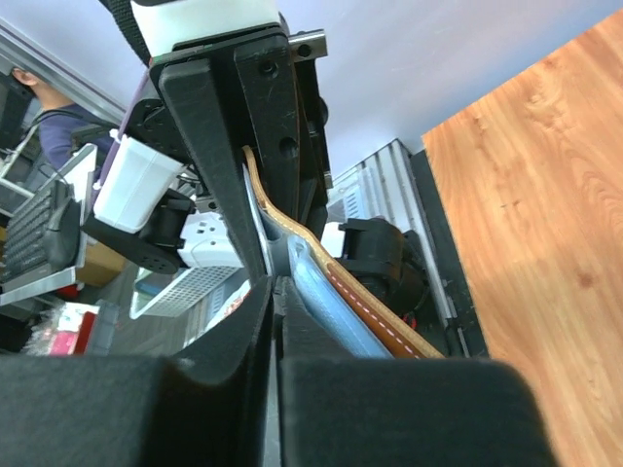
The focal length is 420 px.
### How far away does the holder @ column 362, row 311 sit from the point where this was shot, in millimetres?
About 128 mm from the camera.

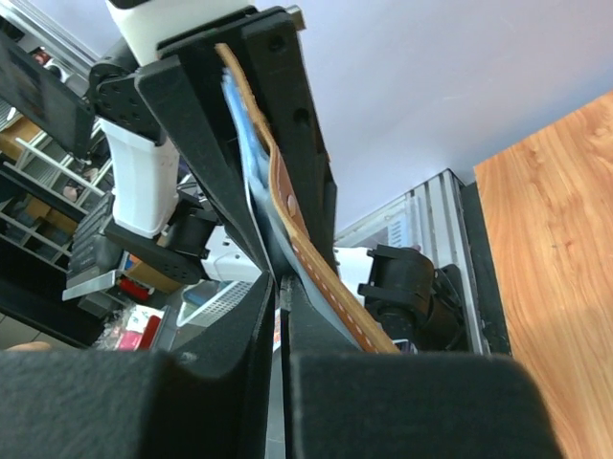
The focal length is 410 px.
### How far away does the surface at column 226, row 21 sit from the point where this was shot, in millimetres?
About 181 mm from the camera.

